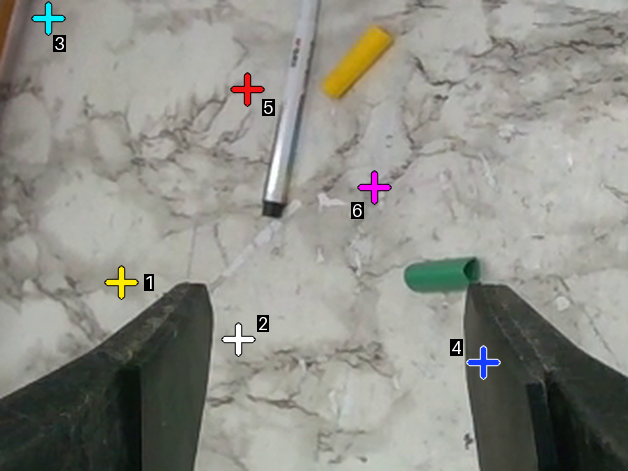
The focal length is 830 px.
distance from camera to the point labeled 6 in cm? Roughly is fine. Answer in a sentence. The point labeled 6 lies at roughly 38 cm from the camera.
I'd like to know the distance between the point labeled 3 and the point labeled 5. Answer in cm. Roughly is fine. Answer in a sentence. The point labeled 3 and the point labeled 5 are 24 cm apart.
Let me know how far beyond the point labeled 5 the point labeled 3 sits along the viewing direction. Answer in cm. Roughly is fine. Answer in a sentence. The depth of the point labeled 3 exceeds that of the point labeled 5 by 17 cm.
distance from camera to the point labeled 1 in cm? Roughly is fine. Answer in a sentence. In camera coordinates, the point labeled 1 has a depth of 50 cm.
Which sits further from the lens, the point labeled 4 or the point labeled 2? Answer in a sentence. Of the point labeled 2 and the point labeled 4, the one with the larger depth is the point labeled 2.
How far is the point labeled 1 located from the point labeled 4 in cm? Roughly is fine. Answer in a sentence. As the crow flies, the point labeled 1 to the point labeled 4 is 39 cm.
